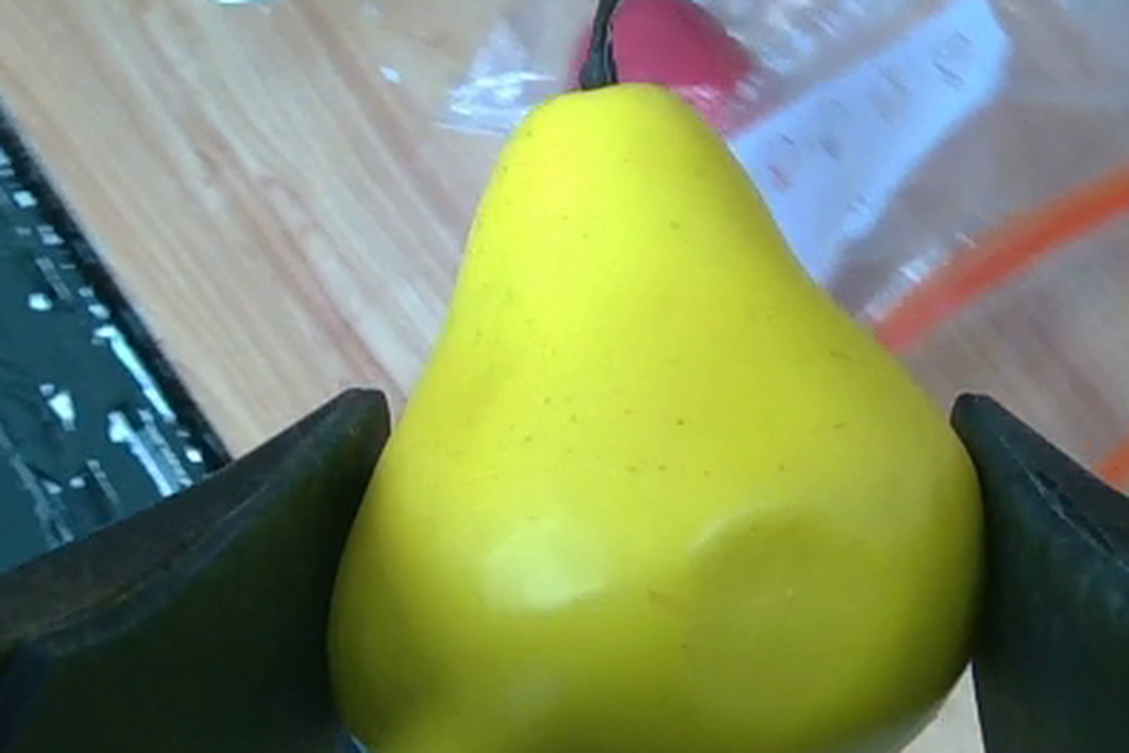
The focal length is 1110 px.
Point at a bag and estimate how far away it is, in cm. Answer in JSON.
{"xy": [1027, 109], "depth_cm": 36.6}
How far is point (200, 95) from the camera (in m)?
0.428
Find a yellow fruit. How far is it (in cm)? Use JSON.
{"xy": [660, 571], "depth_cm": 9.9}
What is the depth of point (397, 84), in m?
0.412
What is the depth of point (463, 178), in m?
0.404
